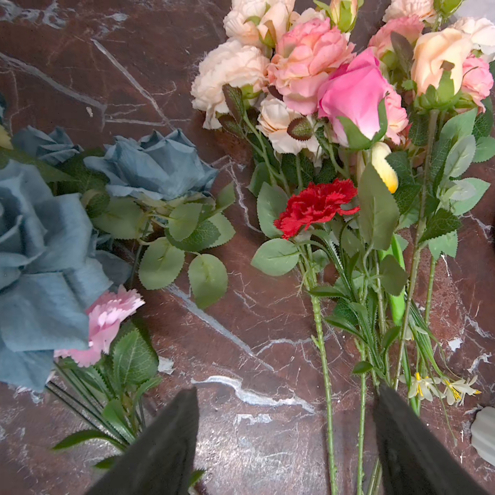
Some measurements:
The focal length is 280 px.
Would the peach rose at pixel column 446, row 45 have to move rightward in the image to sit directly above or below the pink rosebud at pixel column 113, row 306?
no
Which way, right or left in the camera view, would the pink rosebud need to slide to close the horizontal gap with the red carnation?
right
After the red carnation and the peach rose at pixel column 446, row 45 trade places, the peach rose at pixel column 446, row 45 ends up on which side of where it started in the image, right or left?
left
